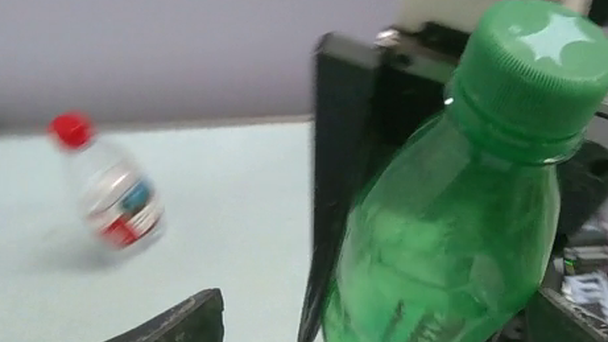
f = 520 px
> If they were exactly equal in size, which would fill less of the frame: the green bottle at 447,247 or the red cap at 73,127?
the red cap
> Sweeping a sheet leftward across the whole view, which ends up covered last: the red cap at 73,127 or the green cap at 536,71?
the red cap
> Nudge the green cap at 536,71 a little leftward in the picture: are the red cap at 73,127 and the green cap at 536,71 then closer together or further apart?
closer together
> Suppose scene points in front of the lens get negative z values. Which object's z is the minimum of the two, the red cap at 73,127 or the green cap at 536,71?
the red cap
